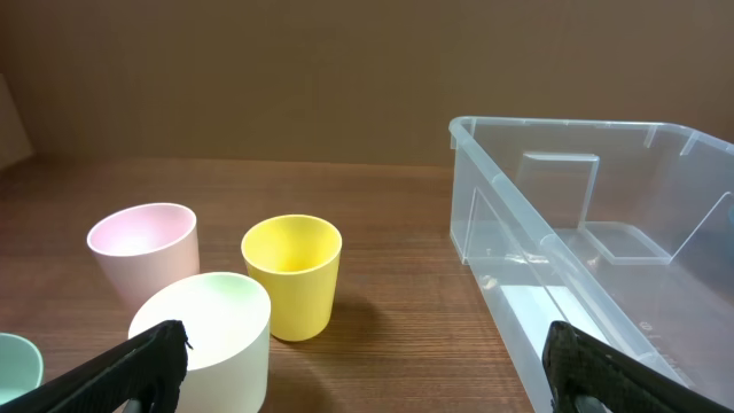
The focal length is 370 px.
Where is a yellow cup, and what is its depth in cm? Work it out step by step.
Pixel: (291, 244)
Endpoints: (282, 216), (320, 332)
Apparent size = √((320 − 282)² + (332 − 216)²) = 122 px
Actual size ≈ 10.2 cm
Depth = focal length × actual size ÷ apparent size = 370 × 10.2 ÷ 122 = 30.9 cm
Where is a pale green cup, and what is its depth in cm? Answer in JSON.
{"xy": [21, 360], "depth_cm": 24.1}
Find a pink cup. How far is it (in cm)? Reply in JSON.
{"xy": [141, 241], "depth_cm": 31.6}
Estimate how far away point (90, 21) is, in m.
0.520
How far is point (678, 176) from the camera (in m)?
0.397
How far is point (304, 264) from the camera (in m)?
0.336
